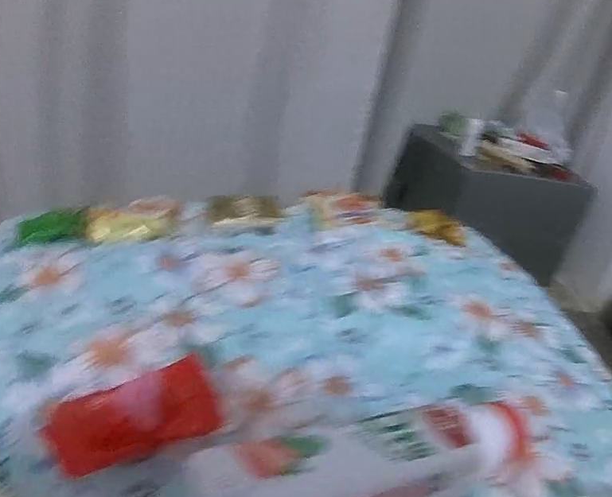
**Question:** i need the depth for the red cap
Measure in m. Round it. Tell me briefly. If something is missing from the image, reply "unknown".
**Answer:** The distance between the lens and the red cap is 0.25 m.

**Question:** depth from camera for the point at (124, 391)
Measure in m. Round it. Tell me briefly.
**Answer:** Along the camera's viewing axis, the point at (124, 391) is 0.25 m out.

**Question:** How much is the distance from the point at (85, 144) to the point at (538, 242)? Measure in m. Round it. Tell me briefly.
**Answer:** The point at (538, 242) lies at a distance from the point at (85, 144) of about 1.29 m.

